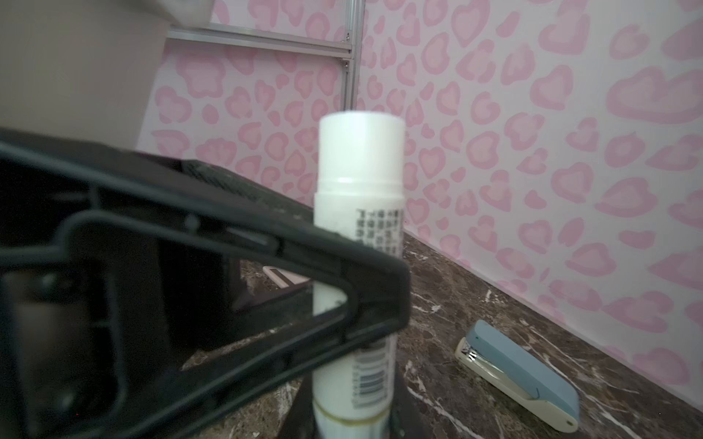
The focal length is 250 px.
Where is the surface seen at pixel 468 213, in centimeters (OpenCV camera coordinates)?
(27.9, -1.4, 58.1)

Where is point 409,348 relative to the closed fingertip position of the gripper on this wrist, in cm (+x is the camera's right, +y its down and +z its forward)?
(10.0, 14.6, 30.9)

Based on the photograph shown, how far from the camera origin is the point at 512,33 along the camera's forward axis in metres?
0.441

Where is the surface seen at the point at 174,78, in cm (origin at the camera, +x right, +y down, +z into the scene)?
(-33.5, -25.6, 47.2)

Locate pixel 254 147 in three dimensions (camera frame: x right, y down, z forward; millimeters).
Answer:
(-242, -174, 628)

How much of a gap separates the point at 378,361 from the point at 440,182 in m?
0.604

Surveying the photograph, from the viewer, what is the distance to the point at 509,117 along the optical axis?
0.476 metres

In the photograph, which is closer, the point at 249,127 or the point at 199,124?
the point at 199,124

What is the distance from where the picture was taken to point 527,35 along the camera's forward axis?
1.403 feet

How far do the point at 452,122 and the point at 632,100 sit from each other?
26.9 centimetres

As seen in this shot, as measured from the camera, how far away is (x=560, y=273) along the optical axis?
1.571ft

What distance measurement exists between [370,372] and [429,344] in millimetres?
405

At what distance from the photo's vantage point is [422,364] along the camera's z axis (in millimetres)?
384

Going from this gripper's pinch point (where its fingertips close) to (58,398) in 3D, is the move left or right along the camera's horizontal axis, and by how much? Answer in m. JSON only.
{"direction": "left", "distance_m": 0.050}

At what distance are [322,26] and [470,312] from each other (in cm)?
70.6

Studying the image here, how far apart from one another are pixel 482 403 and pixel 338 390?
1.82 inches

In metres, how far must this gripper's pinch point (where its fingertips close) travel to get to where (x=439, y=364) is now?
0.363

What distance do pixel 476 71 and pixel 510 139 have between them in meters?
0.145

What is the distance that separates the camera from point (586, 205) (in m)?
0.427

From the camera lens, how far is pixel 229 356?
0.187ft

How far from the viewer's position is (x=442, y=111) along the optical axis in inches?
22.27

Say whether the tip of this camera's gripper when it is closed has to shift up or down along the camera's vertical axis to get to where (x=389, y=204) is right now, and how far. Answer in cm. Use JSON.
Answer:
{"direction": "up", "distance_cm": 5.4}

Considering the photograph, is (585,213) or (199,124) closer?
(585,213)

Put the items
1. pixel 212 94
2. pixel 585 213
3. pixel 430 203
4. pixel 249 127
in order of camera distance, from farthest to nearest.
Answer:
pixel 430 203
pixel 249 127
pixel 212 94
pixel 585 213

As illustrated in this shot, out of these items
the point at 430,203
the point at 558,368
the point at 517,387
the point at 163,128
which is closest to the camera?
the point at 517,387

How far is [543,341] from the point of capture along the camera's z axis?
43.6 centimetres
